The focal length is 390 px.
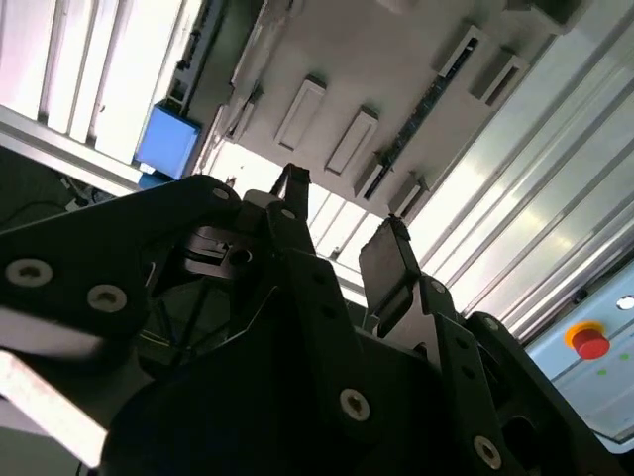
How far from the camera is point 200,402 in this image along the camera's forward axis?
6.1 cm

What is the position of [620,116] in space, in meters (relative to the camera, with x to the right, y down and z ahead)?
(0.242, -0.095, 0.308)

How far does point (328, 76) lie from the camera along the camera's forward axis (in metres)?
0.290

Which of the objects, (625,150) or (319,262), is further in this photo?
(625,150)

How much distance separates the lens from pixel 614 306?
1.210 ft

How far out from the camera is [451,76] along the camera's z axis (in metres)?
0.267

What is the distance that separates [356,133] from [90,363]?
0.891ft

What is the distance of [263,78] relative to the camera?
29.1 centimetres

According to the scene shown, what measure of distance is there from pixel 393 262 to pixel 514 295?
32.8 cm

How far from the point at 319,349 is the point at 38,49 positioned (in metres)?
0.346

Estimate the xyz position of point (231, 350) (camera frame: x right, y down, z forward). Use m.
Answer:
(-0.015, 0.021, 0.072)

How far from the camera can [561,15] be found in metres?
0.239

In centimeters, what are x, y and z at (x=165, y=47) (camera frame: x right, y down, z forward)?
(-11.1, -14.1, 29.1)

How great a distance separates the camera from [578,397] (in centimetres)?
43.7

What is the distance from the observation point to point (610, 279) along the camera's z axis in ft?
1.202

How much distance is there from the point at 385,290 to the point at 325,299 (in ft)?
0.169

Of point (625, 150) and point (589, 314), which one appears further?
point (589, 314)

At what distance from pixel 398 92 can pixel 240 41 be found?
0.580 feet

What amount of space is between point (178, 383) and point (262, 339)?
0.019 meters

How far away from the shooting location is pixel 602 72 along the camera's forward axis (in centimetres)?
29.2

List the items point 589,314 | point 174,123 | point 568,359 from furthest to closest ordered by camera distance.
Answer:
point 568,359
point 589,314
point 174,123

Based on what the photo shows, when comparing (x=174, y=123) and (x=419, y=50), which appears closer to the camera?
(x=174, y=123)

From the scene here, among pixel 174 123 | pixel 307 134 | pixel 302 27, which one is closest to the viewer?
pixel 174 123
